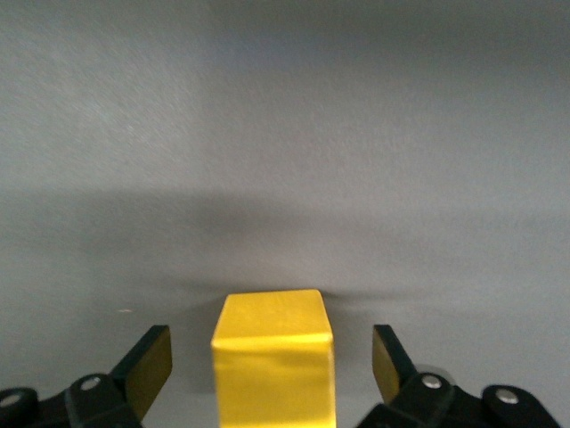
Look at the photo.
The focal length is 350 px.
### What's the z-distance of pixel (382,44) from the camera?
167 millimeters

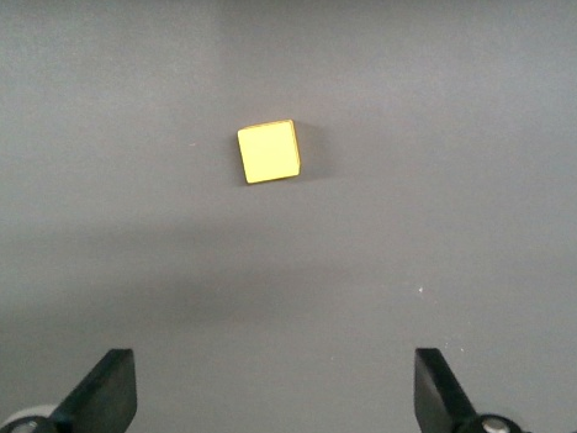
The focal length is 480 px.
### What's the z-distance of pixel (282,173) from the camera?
443 millimeters

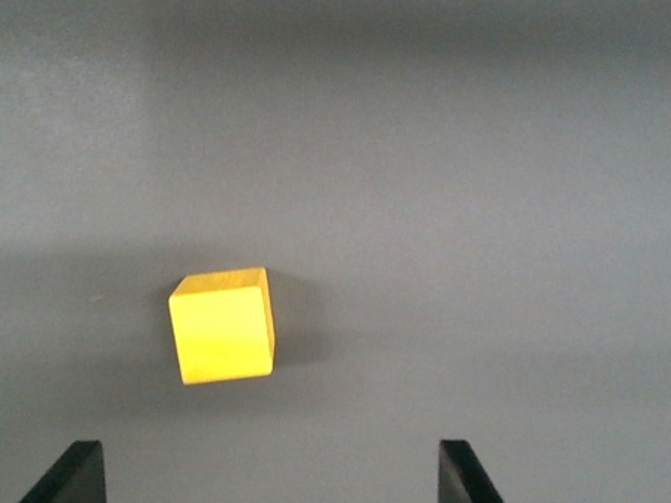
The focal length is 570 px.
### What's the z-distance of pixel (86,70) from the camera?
316 millimeters

